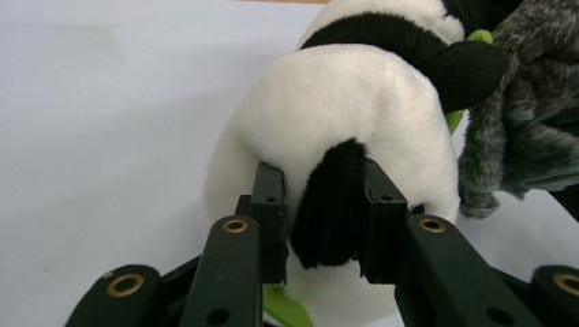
From the camera, how far is the grey plush seen at (x=525, y=102) (centimeters)? Tell me briefly. 18.3 centimeters.
From the camera, how far is the panda plush seen at (x=342, y=116) (centimeters)? Tell me briefly. 9.1 centimeters.
From the camera, how far is the spot at pixel (x=64, y=87) (centimeters)? Tell me briefly. 18.2 centimeters.
From the camera, how far is the spot at pixel (x=90, y=247) (centimeters)? Tell me briefly. 14.4 centimeters.
From the camera, how far is the spot at pixel (x=378, y=160) (centimeters)? Tell me briefly. 9.5 centimeters.
From the camera, how far is the spot at pixel (x=447, y=173) (centimeters)? Tell me briefly. 9.7 centimeters.
